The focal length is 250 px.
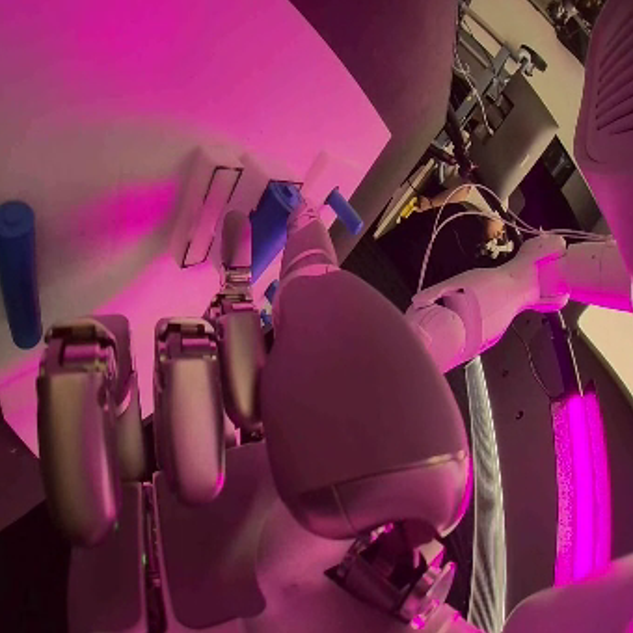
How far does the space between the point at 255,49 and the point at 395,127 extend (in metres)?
0.270

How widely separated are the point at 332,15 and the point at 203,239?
11.8cm

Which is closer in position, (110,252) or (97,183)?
(97,183)

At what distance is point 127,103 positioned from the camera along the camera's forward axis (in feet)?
0.174

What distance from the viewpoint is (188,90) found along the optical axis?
2.68 inches

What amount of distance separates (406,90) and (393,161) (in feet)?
0.567

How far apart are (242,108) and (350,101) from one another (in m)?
0.104

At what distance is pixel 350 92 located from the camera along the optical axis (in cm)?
15.3

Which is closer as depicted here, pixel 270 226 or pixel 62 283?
pixel 62 283

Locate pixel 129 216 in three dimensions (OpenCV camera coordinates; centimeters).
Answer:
(-7.9, -3.3, 8.3)

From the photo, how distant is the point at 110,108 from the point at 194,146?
4.1cm

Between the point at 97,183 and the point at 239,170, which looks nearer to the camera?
the point at 97,183

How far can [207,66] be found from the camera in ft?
0.219

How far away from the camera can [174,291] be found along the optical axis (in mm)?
152

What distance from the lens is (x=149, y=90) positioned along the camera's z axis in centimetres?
5.6

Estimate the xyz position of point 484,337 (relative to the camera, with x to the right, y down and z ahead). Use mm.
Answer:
(275, 31, 364)

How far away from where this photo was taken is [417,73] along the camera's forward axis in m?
0.221

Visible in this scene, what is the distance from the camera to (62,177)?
0.158 ft

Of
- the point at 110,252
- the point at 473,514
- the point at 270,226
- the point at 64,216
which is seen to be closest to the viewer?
the point at 64,216

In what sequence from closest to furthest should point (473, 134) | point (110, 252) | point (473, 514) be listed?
point (110, 252) → point (473, 134) → point (473, 514)

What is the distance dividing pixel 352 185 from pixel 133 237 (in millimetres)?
268

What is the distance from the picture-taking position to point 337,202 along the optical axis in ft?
0.786

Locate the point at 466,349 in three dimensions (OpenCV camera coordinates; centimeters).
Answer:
(23.0, 4.2, 35.2)
